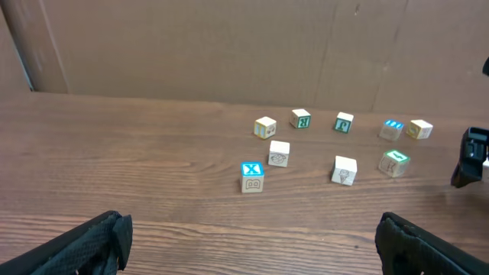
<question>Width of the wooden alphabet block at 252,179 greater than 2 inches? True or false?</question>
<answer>False</answer>
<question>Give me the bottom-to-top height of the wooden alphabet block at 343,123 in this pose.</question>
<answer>1.2 inches</answer>
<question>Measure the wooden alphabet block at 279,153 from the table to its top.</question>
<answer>1.2 inches</answer>
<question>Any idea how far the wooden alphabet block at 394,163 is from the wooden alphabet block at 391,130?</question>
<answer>5.1 inches</answer>
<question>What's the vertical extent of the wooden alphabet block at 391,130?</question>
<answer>1.2 inches</answer>
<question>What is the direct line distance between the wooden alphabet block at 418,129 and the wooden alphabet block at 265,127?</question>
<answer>12.4 inches</answer>
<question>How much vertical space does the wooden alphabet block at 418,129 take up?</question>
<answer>1.2 inches</answer>
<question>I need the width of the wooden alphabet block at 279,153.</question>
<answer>1.2 inches</answer>
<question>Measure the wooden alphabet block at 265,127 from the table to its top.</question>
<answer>1.2 inches</answer>
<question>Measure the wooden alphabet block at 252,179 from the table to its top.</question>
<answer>1.3 inches</answer>
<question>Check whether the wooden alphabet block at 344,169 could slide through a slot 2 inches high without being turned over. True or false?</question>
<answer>True</answer>
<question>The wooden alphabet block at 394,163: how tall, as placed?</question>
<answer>1.2 inches</answer>
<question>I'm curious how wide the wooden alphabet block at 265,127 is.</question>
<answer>1.6 inches</answer>
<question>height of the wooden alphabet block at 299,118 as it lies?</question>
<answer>1.3 inches</answer>
